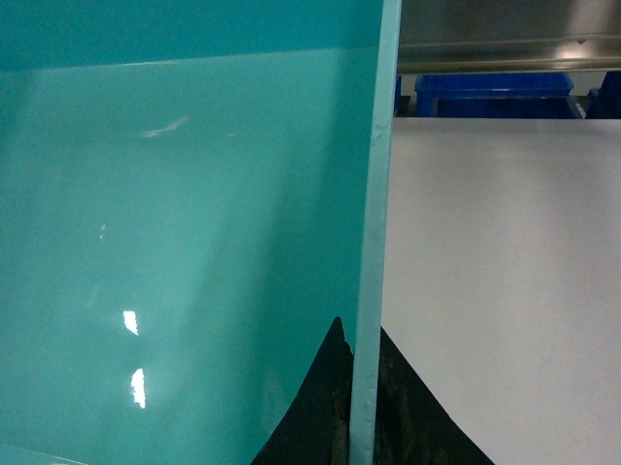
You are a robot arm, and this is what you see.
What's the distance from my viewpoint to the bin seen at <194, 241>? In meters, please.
I'd estimate 0.194 m.

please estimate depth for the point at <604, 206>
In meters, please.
It's 0.394 m away.

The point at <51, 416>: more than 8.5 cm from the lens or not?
Yes

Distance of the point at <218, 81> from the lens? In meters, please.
I'd say 0.209 m.

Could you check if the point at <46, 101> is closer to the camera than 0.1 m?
No

